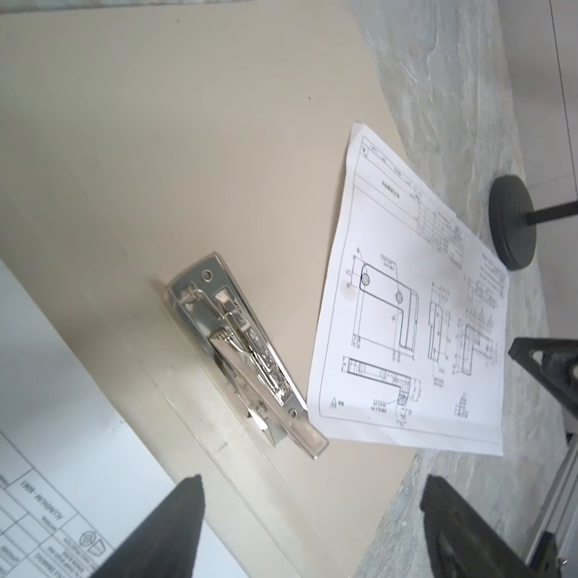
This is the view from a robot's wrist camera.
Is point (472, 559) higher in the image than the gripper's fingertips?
no
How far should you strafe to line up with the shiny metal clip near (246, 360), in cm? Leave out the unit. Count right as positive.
-3.3
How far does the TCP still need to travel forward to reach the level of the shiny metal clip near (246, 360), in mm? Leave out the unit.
78
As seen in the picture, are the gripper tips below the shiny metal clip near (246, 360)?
yes
